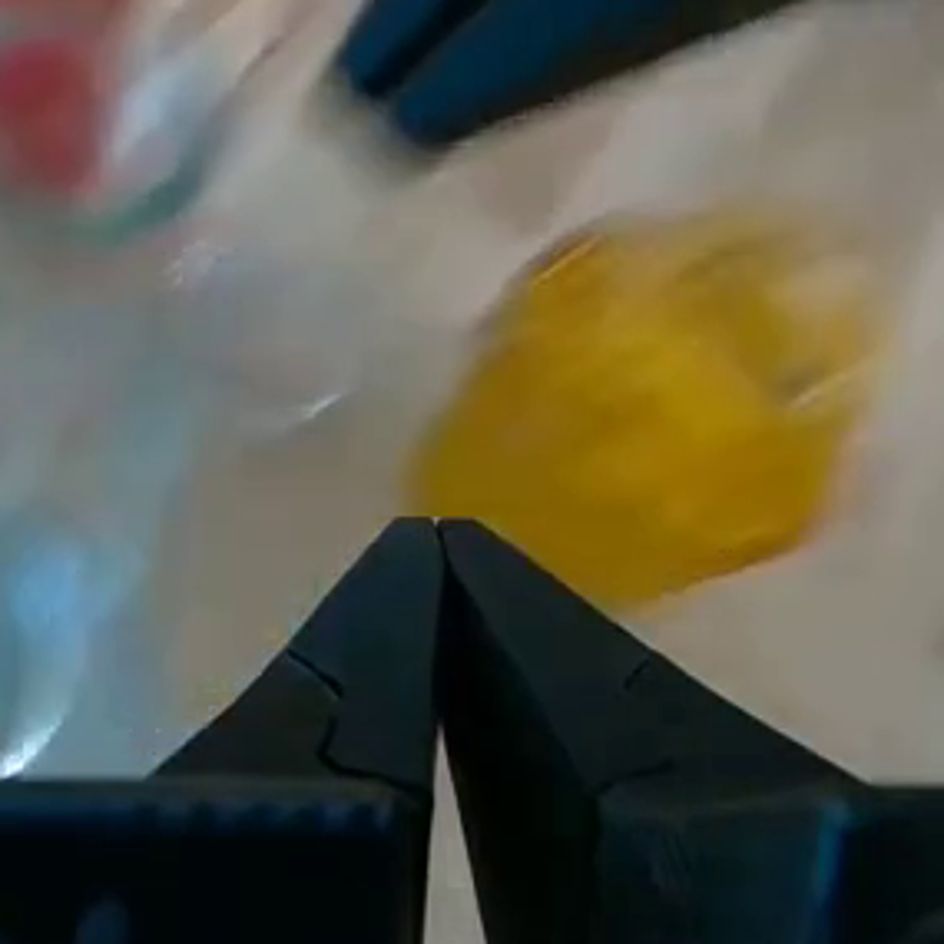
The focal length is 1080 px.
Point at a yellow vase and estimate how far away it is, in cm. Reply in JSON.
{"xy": [640, 435], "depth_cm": 18.5}
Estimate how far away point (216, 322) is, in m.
0.27
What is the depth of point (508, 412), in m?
0.21
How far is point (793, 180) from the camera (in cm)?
42.0
